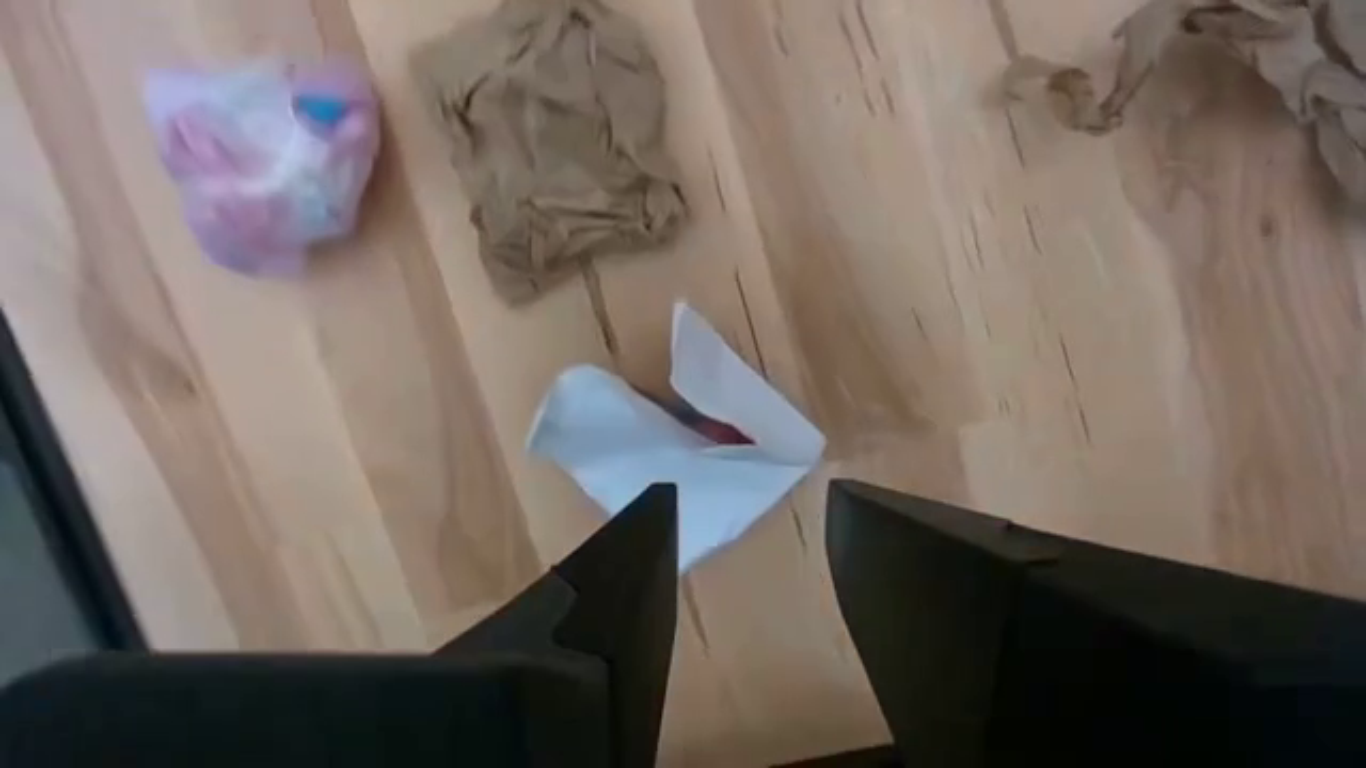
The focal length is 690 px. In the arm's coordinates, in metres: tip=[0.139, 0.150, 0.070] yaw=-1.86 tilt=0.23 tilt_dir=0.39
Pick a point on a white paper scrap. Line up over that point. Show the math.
White paper scrap: at (673, 436)
Spot straight below the gripper: (769, 405)
Offset right in the image ≈ -0.026 m
Offset up in the image ≈ -0.010 m
Image right, in the arm's axes = (cos(yaw), sin(yaw)) = (cos(-1.86), sin(-1.86)) = (-0.285, -0.958)
Image up, in the arm's axes = (-sin(yaw), cos(yaw)) = (0.958, -0.285)
Move = offset right · image right + offset up · image up = -0.026 · (-0.285, -0.958) + (-0.010) · (0.958, -0.285) = (-0.002, 0.028) m
Goal = tip + move = (0.139, 0.150) + (-0.002, 0.028) = (0.137, 0.178) m
Distance to move = √((-0.002)² + 0.028²) = 0.028 m
Lined up before the move (within 0.02 m)? 0.028 ≥ 0.02, so no
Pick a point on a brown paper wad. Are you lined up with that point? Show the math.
Brown paper wad: at (551, 131)
Spot straight below the gripper: (769, 405)
Offset right in the image ≈ -0.058 m
Offset up in the image ≈ 0.071 m
Image right, in the arm's axes = (cos(yaw), sin(yaw)) = (cos(-1.86), sin(-1.86)) = (-0.285, -0.958)
Image up, in the arm's axes = (-sin(yaw), cos(yaw)) = (0.958, -0.285)
Move = offset right · image right + offset up · image up = -0.058 · (-0.285, -0.958) + 0.071 · (0.958, -0.285) = (0.085, 0.035) m
Goal = tip + move = (0.139, 0.150) + (0.085, 0.035) = (0.224, 0.185) m
Distance to move = √(0.085² + 0.035²) = 0.092 m
Lined up (within 0.02 m)? 0.092 ≥ 0.02, so no
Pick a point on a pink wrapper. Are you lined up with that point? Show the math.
Pink wrapper: at (261, 129)
Spot straight below the gripper: (769, 405)
Offset right in the image ≈ -0.126 m
Offset up in the image ≈ 0.070 m
Image right, in the arm's axes = (cos(yaw), sin(yaw)) = (cos(-1.86), sin(-1.86)) = (-0.285, -0.958)
Image up, in the arm's axes = (-sin(yaw), cos(yaw)) = (0.958, -0.285)
Move = offset right · image right + offset up · image up = -0.126 · (-0.285, -0.958) + 0.070 · (0.958, -0.285) = (0.103, 0.101) m
Goal = tip + move = (0.139, 0.150) + (0.103, 0.101) = (0.242, 0.251) m
Distance to move = √(0.103² + 0.101²) = 0.144 m
Lined up (within 0.02 m)? 0.144 ≥ 0.02, so no
